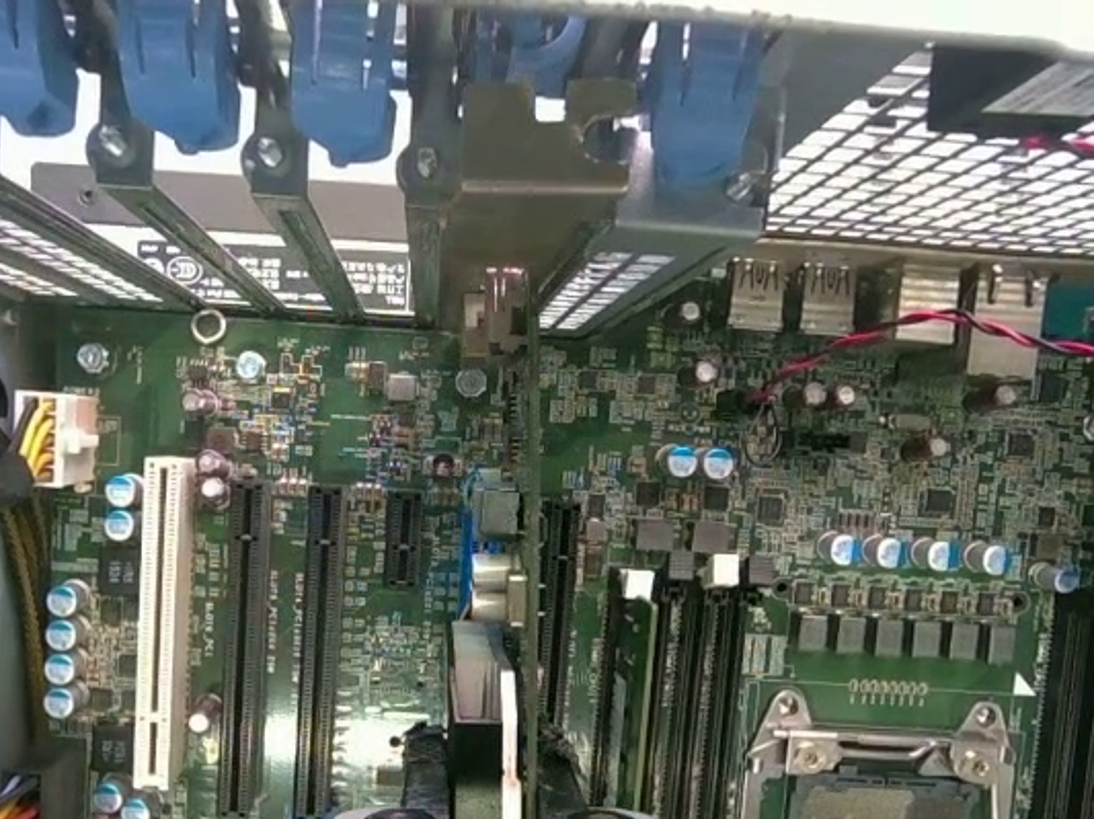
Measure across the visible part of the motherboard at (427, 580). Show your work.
Physical span: about 27.4 cm
Opposite edges: (54, 566), (1059, 604)
Span in the image = sqrt((1059 - 54)^2 + (604 - 566)^2) = 1006 px
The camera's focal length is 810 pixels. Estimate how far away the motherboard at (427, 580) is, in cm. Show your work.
Depth = focal length * physical span / span in the image = 810 * 27.4 / 1006 = 22.1 cm
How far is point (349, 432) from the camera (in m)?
0.21
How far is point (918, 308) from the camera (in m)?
0.19
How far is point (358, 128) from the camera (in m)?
0.10
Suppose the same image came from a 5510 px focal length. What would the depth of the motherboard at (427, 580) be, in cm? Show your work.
Depth = focal length * physical span / span in the image = 5510 * 27.4 / 1006 = 150.1 cm
